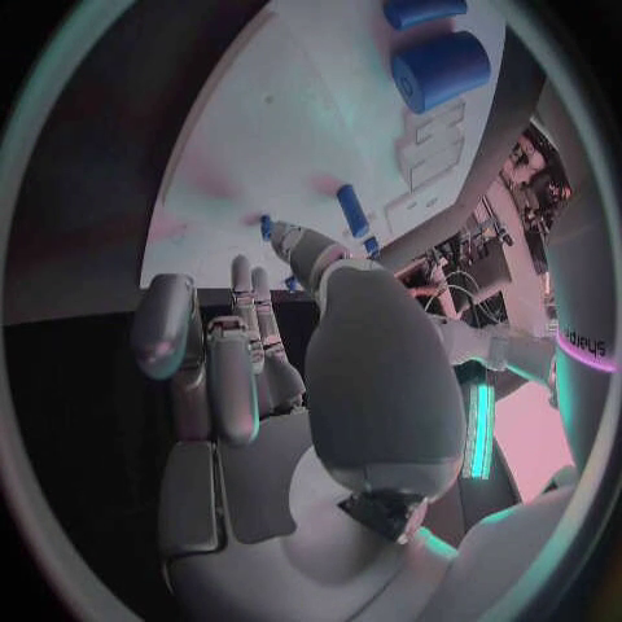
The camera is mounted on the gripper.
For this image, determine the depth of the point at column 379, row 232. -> 27.9 centimeters
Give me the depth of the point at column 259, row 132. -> 8.4 centimeters
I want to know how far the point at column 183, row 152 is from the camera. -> 6.8 centimeters
